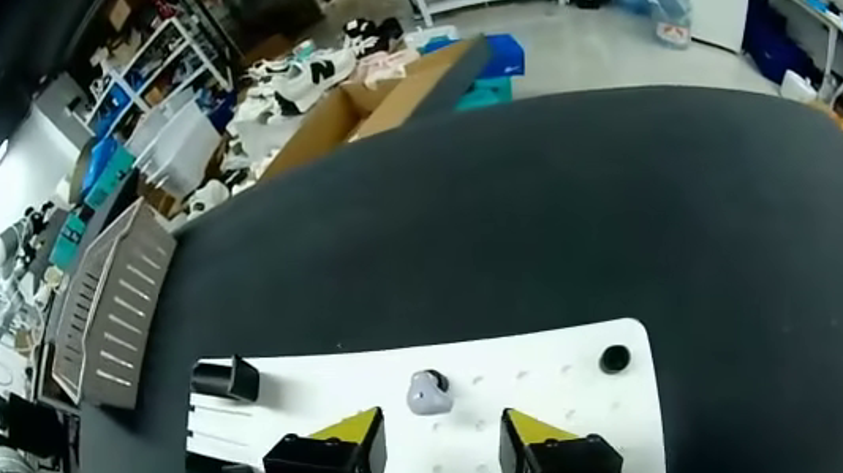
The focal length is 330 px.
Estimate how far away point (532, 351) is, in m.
0.144
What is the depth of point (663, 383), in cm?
12.4
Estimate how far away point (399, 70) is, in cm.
71.4
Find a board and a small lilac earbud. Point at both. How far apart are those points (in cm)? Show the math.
Board: pixel (563, 396), depth ≈ 13.1 cm
Small lilac earbud: pixel (432, 393), depth ≈ 11.7 cm
Difference in the image plane ≈ 5.6 cm
Depth difference = 13.1 − 11.7 = 1.4 cm
Distance = √(difference in the image plane² + depth difference²) = √(5.6² + 1.4²) = 5.8 cm
